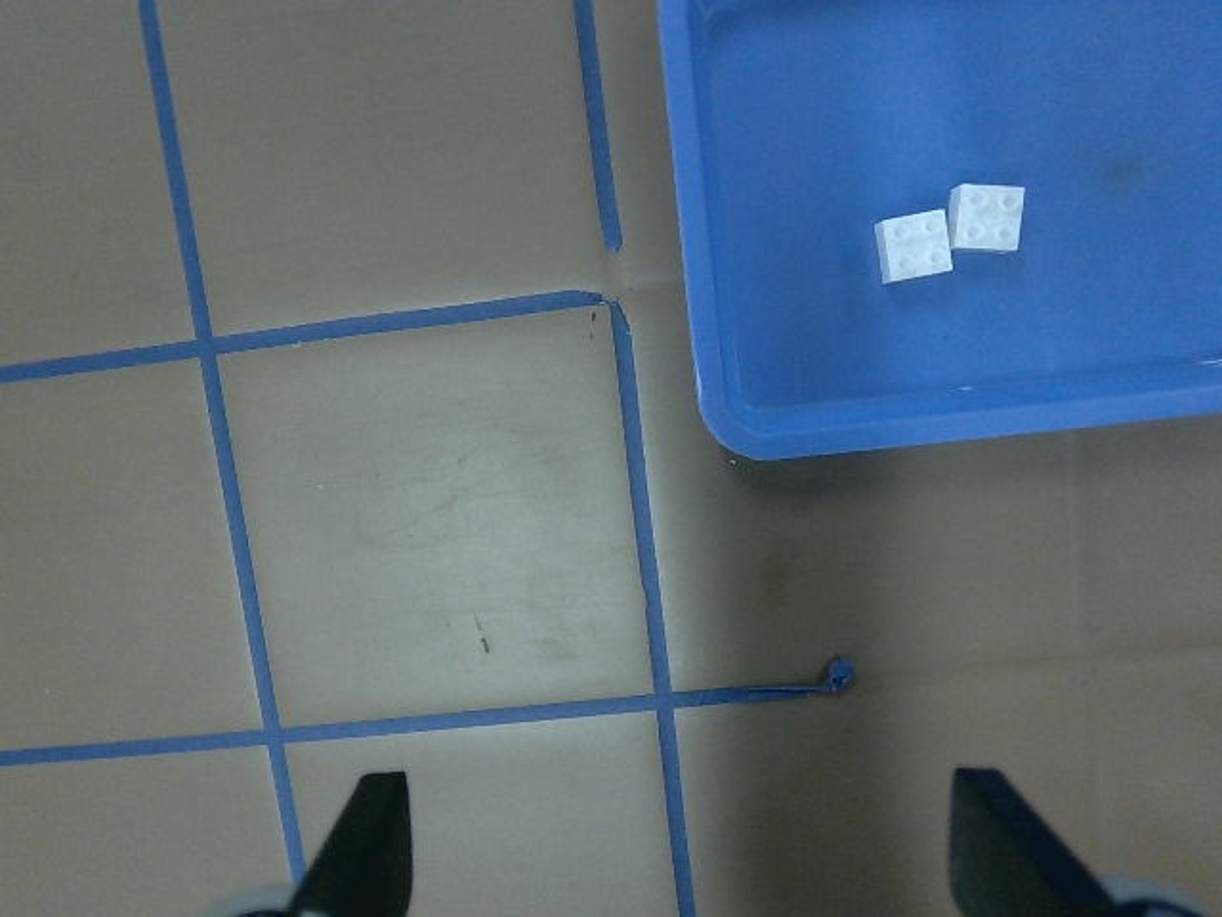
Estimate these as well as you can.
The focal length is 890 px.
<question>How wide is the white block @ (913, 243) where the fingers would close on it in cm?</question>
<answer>Roughly 3.5 centimeters.</answer>
